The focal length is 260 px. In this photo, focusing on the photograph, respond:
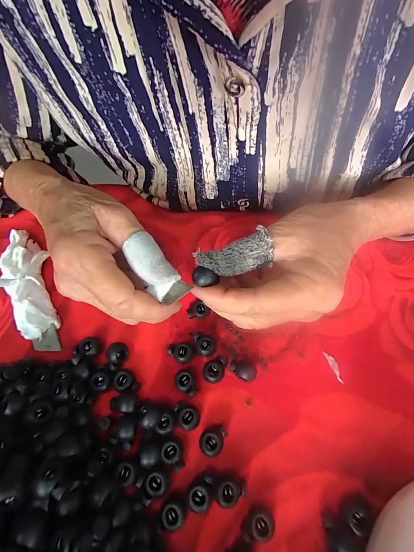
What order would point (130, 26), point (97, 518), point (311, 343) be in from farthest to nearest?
point (311, 343)
point (130, 26)
point (97, 518)

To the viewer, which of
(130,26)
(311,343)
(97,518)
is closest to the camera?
(97,518)

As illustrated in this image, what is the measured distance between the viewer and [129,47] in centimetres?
16.1

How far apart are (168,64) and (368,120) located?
138 mm

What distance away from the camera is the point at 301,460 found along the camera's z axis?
6.52 inches

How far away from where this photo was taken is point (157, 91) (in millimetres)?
175

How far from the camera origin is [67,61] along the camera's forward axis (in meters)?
0.172

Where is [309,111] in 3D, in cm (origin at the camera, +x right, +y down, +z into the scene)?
(6.9, -11.0, 17.3)

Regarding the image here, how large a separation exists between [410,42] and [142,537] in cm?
31.3

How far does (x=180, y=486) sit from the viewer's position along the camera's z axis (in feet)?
0.528

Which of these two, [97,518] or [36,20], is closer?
[97,518]

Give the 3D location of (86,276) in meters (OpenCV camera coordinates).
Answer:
(-0.067, 0.000, 0.144)

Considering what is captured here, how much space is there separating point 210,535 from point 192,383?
8.3 cm

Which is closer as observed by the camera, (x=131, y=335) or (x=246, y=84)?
(x=246, y=84)

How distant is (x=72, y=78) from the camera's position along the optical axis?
18.2 cm

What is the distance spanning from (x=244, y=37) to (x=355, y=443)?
0.249 m

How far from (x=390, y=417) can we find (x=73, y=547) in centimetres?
19.6

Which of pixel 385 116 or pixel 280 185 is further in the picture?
pixel 280 185

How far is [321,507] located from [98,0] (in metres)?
0.325

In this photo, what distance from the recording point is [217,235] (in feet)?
0.792

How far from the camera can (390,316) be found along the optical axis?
0.683 ft

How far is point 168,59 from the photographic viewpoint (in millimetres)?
158

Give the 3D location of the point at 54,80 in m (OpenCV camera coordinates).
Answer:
(-0.110, -0.141, 0.185)
